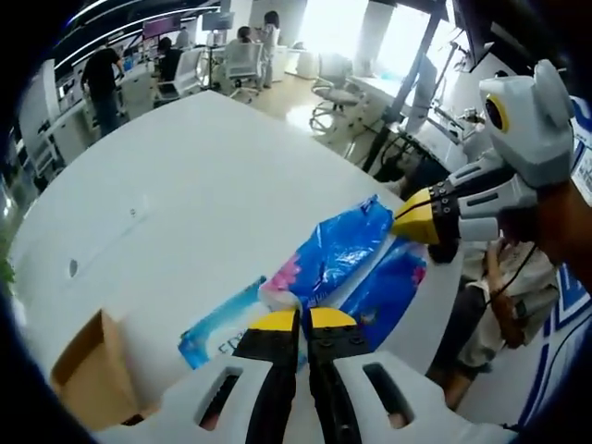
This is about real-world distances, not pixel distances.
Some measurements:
line length the spot at 433,270 to the spot at 261,244 = 34.5 cm.
estimated depth of the spot at 209,245 = 28.7 cm.
depth to the spot at 344,153 = 206.6 cm.
